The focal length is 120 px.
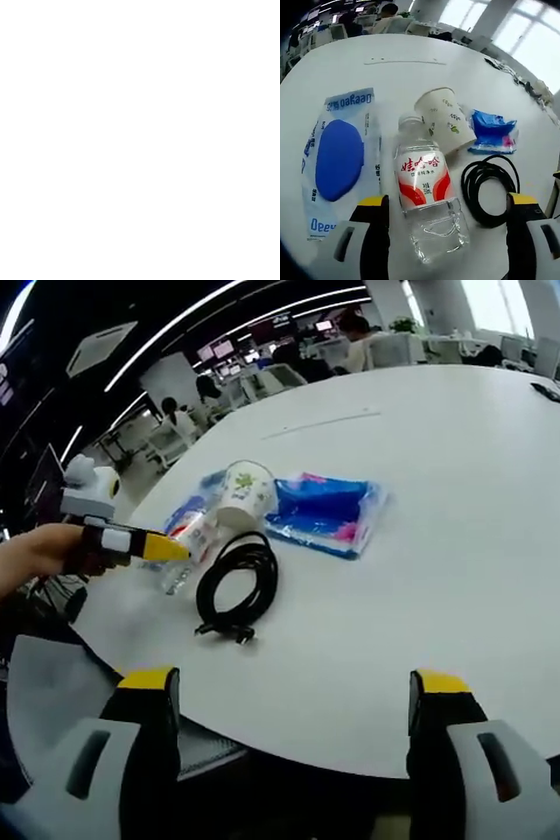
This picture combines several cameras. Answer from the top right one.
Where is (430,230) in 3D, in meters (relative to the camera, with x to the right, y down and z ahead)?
(0.007, 0.101, 0.111)

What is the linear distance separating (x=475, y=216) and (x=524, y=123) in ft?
1.25

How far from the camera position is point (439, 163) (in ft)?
0.36

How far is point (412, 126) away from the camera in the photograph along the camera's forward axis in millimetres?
156

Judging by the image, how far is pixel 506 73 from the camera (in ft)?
2.41

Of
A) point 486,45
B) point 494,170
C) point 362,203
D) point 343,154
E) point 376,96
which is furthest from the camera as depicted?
point 486,45

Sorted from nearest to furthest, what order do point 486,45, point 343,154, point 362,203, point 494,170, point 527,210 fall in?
point 527,210 → point 362,203 → point 343,154 → point 494,170 → point 486,45

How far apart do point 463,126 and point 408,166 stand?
83mm

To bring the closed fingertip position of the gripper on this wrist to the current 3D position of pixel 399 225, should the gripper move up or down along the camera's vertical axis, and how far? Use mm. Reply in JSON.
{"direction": "down", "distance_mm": 43}

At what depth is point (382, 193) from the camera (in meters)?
0.14

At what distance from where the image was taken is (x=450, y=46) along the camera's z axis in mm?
678

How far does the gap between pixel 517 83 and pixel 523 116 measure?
599 mm

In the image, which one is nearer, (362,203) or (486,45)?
(362,203)

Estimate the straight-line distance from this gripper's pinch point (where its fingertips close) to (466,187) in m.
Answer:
0.05

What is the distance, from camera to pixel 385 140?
177 mm

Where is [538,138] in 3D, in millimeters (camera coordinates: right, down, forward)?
(434, -10, 299)

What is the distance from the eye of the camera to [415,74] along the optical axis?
300 mm

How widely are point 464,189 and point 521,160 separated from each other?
7.35 inches

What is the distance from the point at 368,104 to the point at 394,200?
144 millimetres

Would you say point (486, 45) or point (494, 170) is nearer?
point (494, 170)

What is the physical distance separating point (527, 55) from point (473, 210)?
262.4cm

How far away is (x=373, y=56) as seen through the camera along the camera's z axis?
334 mm

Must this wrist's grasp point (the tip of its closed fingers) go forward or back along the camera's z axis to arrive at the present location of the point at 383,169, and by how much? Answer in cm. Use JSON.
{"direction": "forward", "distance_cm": 3.2}

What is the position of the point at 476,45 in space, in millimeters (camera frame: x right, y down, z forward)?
(804, -1544, 1404)

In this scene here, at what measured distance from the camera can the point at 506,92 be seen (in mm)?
431

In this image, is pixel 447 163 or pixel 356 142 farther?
pixel 447 163

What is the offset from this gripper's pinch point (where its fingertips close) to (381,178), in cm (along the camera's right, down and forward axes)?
(-7.2, -0.7, 2.5)
